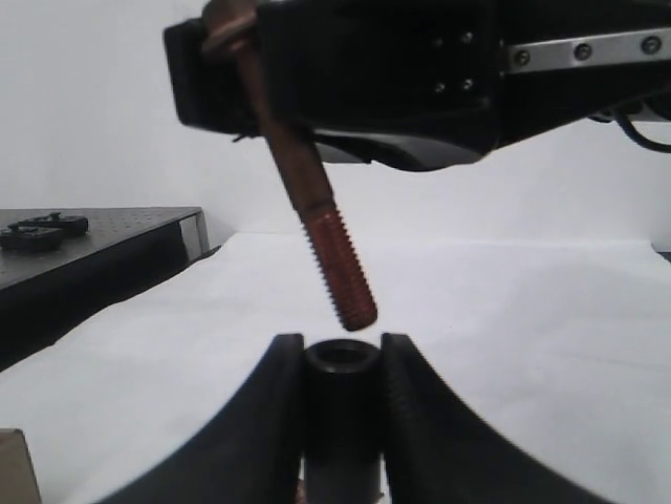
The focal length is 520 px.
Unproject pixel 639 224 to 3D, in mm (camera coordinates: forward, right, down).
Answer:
(659, 381, -7)

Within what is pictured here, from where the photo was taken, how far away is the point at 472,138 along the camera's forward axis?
5.11 inches

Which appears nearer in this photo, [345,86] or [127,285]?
[345,86]

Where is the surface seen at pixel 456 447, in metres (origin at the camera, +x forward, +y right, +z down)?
(0.072, 0.017, 0.030)

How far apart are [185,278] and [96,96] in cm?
39.0

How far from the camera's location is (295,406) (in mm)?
95

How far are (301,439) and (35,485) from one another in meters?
0.26

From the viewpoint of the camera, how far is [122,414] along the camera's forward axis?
37.8cm

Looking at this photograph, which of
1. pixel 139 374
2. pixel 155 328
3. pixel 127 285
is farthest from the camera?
pixel 127 285

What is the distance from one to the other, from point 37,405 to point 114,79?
1.927ft

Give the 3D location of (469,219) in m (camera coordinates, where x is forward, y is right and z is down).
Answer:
(0.725, 0.186, -0.013)

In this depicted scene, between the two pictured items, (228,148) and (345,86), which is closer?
(345,86)

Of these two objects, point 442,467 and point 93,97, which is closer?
point 442,467

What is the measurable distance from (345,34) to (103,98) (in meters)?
0.86

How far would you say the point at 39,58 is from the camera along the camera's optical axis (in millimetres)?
866

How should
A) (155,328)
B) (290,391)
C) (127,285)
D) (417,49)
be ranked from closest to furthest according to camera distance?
(290,391)
(417,49)
(155,328)
(127,285)

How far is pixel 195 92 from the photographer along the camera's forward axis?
0.11 m

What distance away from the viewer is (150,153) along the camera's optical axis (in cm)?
85.6

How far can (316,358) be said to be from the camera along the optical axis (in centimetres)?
10.4

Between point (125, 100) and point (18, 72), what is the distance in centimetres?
21.3

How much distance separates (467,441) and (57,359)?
0.49 m

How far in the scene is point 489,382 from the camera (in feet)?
1.23

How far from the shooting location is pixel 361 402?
101 millimetres
